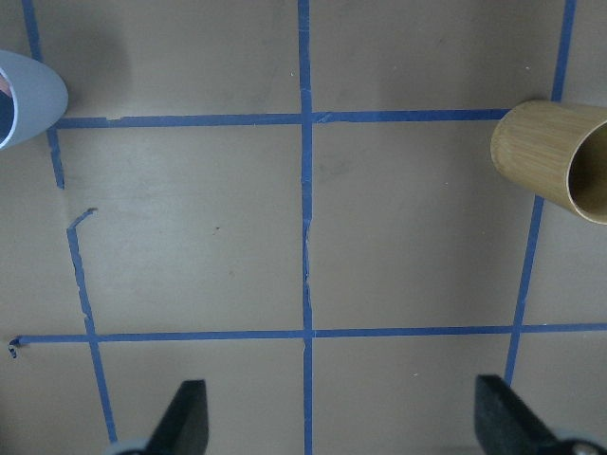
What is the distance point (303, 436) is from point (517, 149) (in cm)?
41.8

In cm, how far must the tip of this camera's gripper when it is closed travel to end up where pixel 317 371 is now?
37.9

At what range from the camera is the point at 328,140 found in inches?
16.93

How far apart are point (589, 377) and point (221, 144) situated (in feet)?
1.675

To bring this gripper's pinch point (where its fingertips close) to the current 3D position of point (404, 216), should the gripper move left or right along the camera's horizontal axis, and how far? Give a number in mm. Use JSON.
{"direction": "right", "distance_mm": 91}

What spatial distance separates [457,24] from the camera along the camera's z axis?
1.298 ft

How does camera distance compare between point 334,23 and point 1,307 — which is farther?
point 1,307

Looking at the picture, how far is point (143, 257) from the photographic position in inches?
18.51

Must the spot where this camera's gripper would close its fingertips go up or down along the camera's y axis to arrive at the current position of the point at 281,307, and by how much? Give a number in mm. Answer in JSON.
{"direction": "down", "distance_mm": 32}

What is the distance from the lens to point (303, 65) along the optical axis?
0.407m

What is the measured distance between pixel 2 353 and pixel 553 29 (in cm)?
67.2

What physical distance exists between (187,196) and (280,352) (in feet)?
0.684

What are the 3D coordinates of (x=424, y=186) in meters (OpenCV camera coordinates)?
(0.120, -0.042, 0.447)

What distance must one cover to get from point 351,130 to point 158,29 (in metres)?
0.197

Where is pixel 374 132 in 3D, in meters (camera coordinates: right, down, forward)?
(0.067, -0.093, 0.428)

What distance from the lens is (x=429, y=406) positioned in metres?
0.542

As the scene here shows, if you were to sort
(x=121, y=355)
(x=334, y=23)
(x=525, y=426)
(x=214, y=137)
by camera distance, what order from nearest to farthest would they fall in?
1. (x=525, y=426)
2. (x=334, y=23)
3. (x=214, y=137)
4. (x=121, y=355)

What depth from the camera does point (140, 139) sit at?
42.8cm

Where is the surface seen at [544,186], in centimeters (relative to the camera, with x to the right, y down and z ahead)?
(18.8, -3.2, 34.6)

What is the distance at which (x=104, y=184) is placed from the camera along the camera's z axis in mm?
443

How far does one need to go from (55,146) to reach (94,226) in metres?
0.086

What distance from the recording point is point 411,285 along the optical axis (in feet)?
1.593

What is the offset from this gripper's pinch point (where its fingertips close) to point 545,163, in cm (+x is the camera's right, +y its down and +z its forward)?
(17.3, -10.7, 17.8)

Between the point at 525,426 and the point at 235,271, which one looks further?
the point at 235,271

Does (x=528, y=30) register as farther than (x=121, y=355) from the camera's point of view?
No

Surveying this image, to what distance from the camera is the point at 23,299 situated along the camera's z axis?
48.6 cm

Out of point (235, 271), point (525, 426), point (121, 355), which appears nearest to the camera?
point (525, 426)
